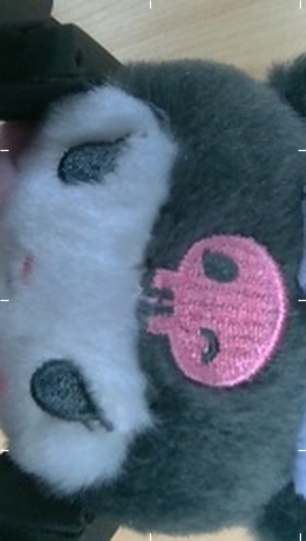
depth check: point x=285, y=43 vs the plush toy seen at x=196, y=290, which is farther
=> point x=285, y=43
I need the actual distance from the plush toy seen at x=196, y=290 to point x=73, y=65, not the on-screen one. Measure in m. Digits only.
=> 0.038
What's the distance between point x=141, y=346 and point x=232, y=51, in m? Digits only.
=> 0.153
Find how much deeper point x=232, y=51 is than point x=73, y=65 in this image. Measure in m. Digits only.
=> 0.110
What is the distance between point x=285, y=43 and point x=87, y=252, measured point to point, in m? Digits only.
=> 0.148
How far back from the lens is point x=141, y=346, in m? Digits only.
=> 0.062
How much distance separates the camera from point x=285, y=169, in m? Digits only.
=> 0.058
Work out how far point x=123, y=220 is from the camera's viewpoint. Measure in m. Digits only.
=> 0.063
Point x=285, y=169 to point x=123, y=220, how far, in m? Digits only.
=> 0.022
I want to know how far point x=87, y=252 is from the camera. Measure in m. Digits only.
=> 0.064
